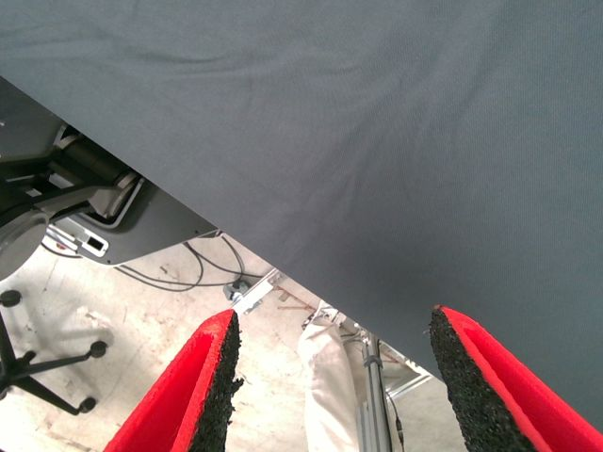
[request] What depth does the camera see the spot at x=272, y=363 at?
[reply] approximately 1579 millimeters
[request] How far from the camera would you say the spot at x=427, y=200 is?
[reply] approximately 241 millimeters
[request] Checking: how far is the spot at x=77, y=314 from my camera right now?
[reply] approximately 1565 millimeters
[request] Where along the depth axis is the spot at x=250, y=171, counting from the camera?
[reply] approximately 241 millimeters
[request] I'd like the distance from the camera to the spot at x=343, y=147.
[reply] approximately 230 millimeters
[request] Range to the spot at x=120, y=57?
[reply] approximately 213 millimeters
